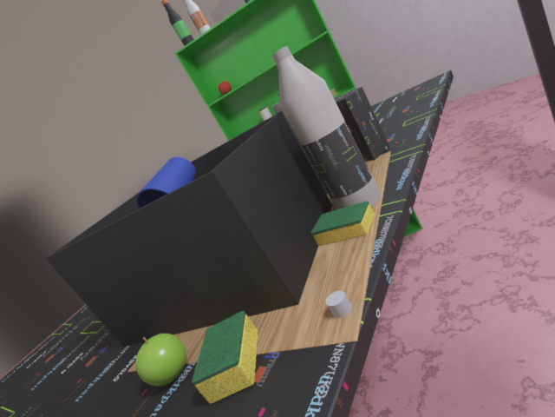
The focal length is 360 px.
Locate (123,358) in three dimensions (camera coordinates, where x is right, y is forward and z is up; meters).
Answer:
(-0.280, 0.648, -0.273)

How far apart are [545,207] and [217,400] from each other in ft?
6.00

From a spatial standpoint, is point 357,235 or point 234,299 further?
point 357,235

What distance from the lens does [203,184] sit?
44.8 cm

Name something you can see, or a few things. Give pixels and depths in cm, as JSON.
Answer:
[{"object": "cylinder", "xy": [339, 304], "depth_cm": 42.1}, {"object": "bottle", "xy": [323, 134], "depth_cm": 60.0}, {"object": "sponge", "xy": [226, 358], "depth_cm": 40.9}]

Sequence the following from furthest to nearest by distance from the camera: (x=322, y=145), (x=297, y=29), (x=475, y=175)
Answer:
(x=475, y=175) → (x=297, y=29) → (x=322, y=145)

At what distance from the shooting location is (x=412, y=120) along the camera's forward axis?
38.48 inches

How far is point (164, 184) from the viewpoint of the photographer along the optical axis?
1.994ft

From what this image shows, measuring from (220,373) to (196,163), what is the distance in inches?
19.51

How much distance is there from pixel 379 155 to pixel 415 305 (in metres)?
0.96

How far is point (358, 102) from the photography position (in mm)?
826

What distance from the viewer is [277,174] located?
580 millimetres

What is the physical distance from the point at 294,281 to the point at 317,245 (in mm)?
125

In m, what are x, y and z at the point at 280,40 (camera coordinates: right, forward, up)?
(0.016, 1.903, 0.898)

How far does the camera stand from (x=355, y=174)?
24.65 inches

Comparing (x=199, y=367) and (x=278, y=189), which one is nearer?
(x=199, y=367)

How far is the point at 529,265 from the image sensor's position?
4.658 feet

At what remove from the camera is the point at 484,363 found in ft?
3.85
